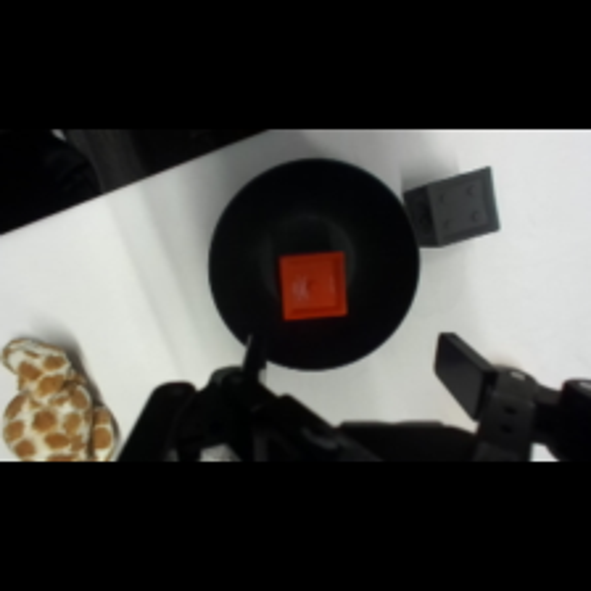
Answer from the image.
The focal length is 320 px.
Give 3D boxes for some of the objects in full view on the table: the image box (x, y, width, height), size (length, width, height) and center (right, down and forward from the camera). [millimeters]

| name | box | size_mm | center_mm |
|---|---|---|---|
| black bowl | [208, 161, 212, 208] | [173, 173, 63] | [16, -28, 300] |

